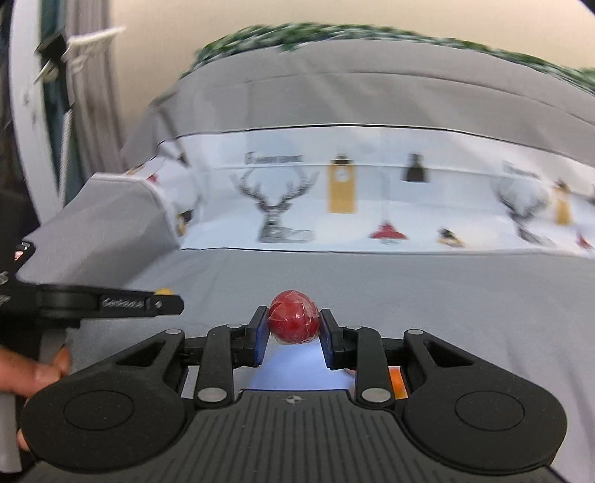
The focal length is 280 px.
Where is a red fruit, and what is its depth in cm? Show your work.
Location: (294, 317)
Opposite edges: (293, 290), (293, 344)
Apparent size = 344 - 290 = 54 px
Actual size ≈ 2.8 cm
Distance from the camera = focal length * actual size / apparent size = 280 * 2.8 / 54 = 14.5 cm
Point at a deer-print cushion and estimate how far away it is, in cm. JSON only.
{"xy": [335, 193], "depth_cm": 61.4}
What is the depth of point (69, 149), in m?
0.63
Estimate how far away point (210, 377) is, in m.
0.06
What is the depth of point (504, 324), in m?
0.33
